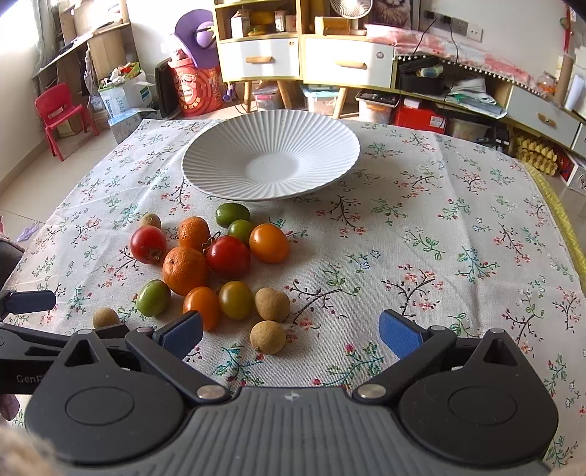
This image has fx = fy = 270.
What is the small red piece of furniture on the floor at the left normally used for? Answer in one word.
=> Sitting
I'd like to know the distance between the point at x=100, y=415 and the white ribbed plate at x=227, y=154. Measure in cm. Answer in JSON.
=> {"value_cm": 33.1}
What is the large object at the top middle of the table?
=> It is a white ribbed dish.
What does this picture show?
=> A black gripper reaches over a table with a floral tablecloth, where small round fruits or vegetables lie near an empty white dish.
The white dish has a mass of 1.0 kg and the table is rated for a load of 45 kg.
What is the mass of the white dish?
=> 1.0 kg
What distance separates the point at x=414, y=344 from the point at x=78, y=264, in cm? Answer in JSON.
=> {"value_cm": 34.1}
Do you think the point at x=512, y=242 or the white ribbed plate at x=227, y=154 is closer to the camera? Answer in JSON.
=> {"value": "point at x=512, y=242"}
